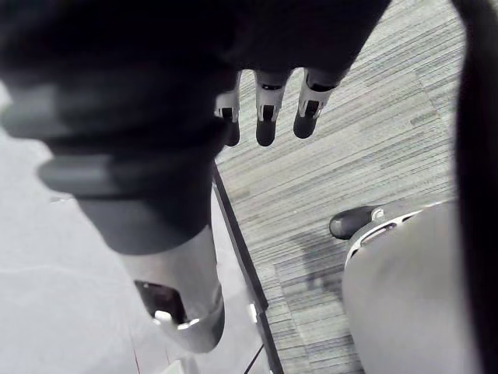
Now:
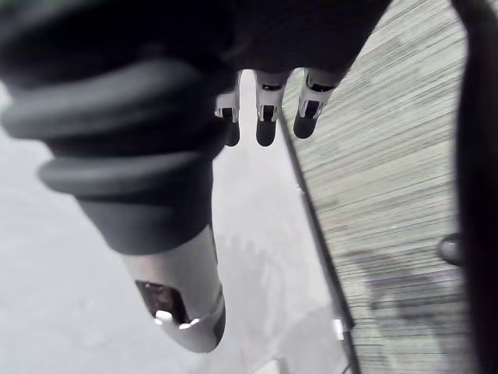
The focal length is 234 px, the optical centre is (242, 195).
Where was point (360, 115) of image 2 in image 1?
hidden
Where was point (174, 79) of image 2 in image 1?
on the gripper
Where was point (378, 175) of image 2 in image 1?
[281, 166]
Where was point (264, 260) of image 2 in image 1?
hidden
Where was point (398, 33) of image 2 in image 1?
hidden
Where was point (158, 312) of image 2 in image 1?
on the gripper
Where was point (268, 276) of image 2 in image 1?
hidden
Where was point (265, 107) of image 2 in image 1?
on the gripper
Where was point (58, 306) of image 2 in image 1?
out of view
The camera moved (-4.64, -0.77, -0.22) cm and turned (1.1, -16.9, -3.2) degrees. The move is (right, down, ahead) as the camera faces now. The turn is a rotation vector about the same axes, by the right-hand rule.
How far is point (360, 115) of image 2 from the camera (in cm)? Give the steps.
In image 1: hidden, so can't triangulate
Estimated depth ≈ 64.0 cm
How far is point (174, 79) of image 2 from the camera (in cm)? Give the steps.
In image 1: it moves with the camera, so can't triangulate
Estimated depth ≈ 4.5 cm
